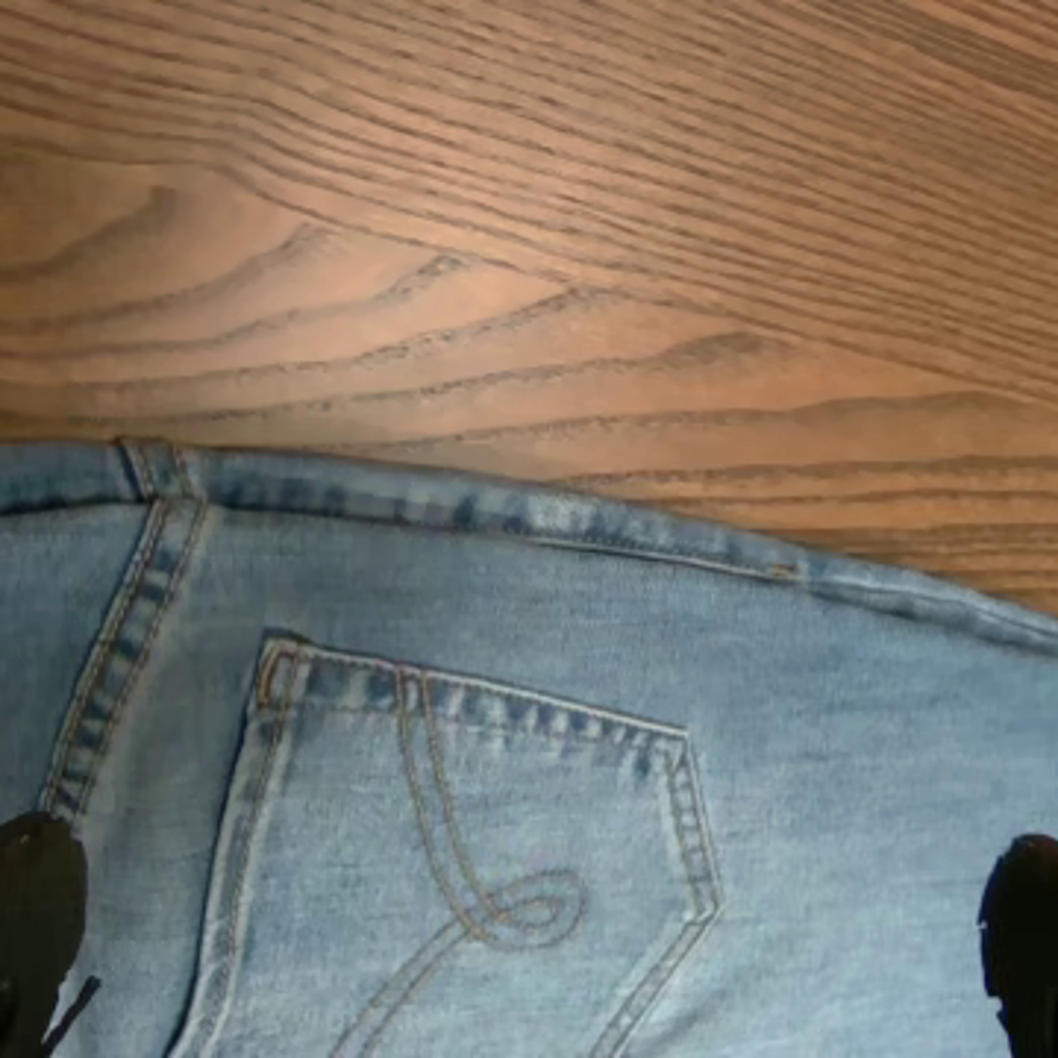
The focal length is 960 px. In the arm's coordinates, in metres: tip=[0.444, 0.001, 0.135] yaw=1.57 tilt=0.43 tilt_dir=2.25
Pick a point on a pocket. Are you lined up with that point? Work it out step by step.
Pocket: pixel (483, 856)
Spot straight below the gripper: (338, 570)
Offset right in the image ≈ 0.034 m
Offset up in the image ≈ -0.076 m
Image right, in the arm's axes = (cos(yaw), sin(yaw)) = (cos(1.57), sin(1.57)) = (0.001, 1.000)
Image up, in the arm's axes = (-sin(yaw), cos(yaw)) = (-1.000, 0.001)
Move = offset right × image right + offset up × image up = 0.034 × (0.001, 1.000) + (-0.076) × (-1.000, 0.001) = (0.076, 0.034) m
Target = tip + move = (0.444, 0.001) + (0.076, 0.034) = (0.520, 0.035) m
Distance to move = √(0.076² + 0.034²) = 0.083 m
Lined up (within 0.02 m)? 0.083 ≥ 0.02, so no
